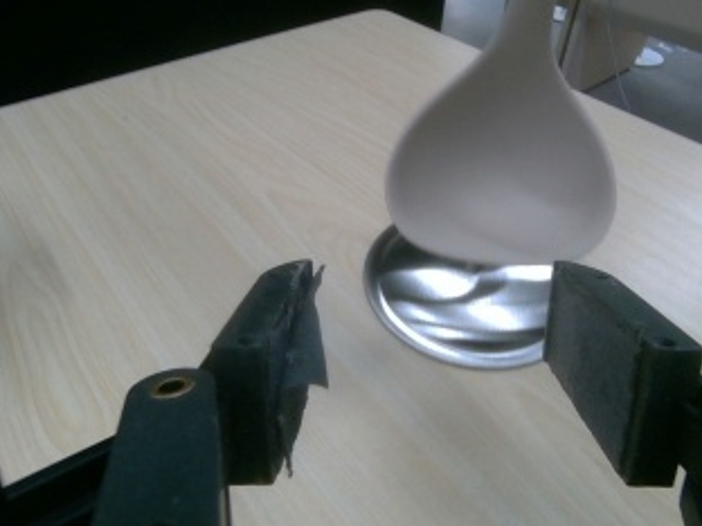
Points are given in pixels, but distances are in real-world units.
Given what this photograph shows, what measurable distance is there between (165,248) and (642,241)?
34.2cm

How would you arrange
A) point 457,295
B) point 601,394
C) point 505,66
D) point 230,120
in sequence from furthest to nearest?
1. point 230,120
2. point 457,295
3. point 505,66
4. point 601,394

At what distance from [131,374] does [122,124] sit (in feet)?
0.925

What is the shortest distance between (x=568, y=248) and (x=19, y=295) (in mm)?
328

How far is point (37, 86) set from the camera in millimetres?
620

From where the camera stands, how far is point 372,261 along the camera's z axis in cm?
32.9

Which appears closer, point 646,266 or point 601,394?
point 601,394

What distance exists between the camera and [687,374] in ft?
0.212

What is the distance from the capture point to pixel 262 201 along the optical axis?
0.384 m

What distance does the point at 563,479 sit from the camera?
229 millimetres

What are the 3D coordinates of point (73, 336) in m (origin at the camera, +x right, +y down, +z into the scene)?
(-0.164, 0.043, 0.301)

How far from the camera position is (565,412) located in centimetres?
25.3

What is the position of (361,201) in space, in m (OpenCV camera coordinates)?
(0.009, -0.048, 0.381)

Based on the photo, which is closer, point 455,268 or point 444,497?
point 444,497

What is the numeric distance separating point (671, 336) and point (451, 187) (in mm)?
138

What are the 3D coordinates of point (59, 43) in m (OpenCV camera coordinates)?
(-0.350, -0.265, 0.613)

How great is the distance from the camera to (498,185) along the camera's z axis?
0.649 ft

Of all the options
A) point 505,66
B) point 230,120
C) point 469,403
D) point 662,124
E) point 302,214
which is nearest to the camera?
point 505,66

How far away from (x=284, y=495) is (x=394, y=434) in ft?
0.198

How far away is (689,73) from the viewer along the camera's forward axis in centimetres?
196.8

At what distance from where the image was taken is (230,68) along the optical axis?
547 millimetres

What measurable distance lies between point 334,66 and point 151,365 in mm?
395

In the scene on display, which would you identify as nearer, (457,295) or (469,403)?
(469,403)
